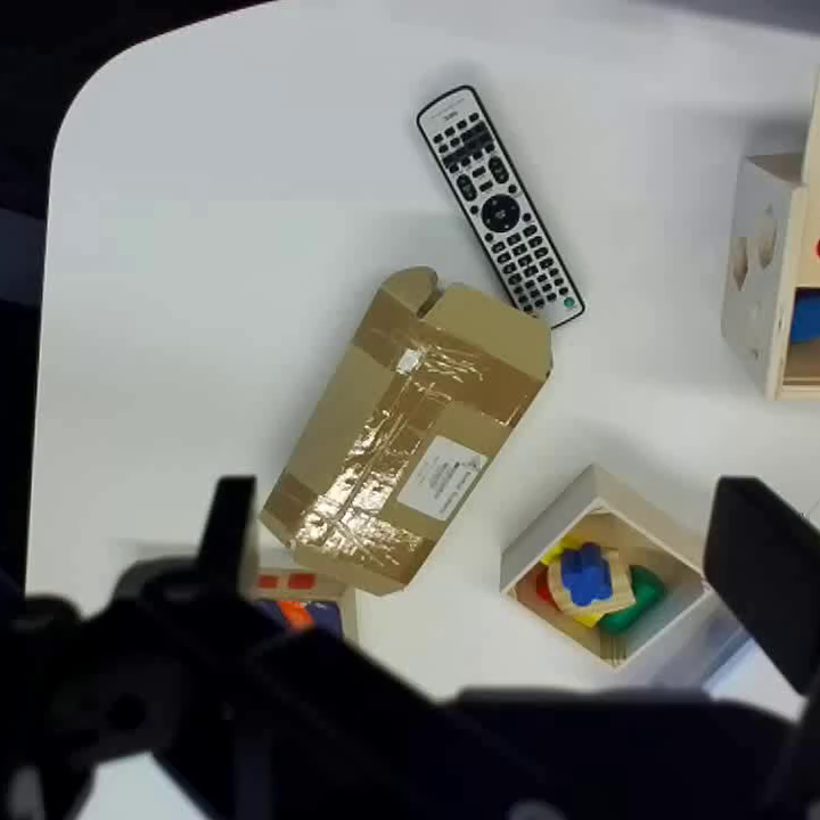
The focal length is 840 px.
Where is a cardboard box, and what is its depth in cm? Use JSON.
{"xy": [441, 374], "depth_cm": 66.7}
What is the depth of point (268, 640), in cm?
9.7
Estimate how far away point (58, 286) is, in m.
0.80
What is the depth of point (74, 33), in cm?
176.4
